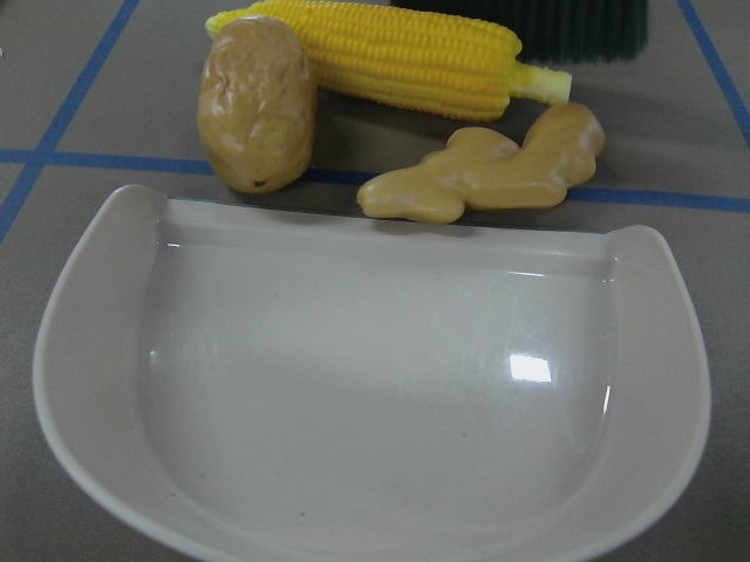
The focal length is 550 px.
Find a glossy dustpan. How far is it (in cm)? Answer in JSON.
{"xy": [352, 385], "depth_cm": 21.9}
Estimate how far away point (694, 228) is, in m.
0.273
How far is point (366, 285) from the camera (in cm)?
24.6
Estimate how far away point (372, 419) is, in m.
0.211
